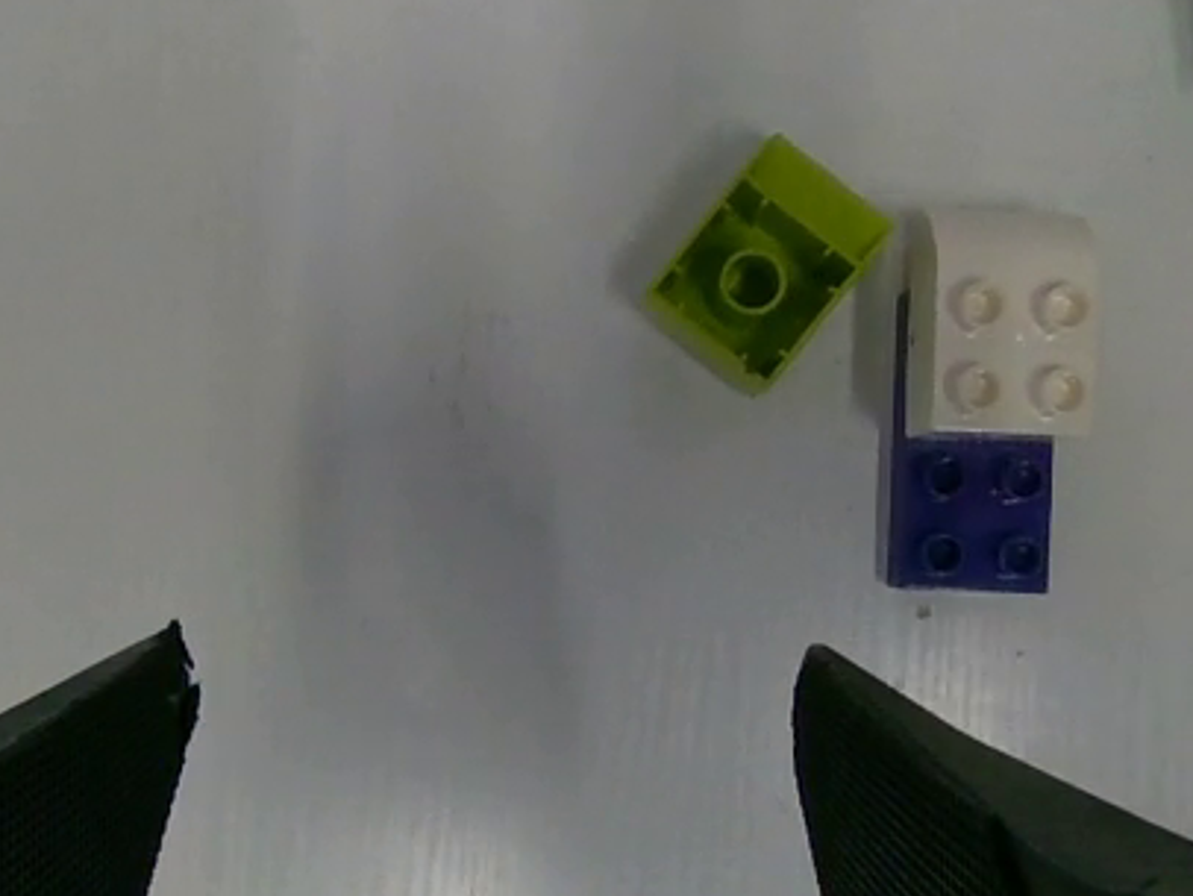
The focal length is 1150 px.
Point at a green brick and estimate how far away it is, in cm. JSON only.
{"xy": [791, 236], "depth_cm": 22.9}
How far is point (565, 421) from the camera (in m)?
0.252
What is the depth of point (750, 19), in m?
0.250
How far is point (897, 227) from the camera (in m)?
0.249
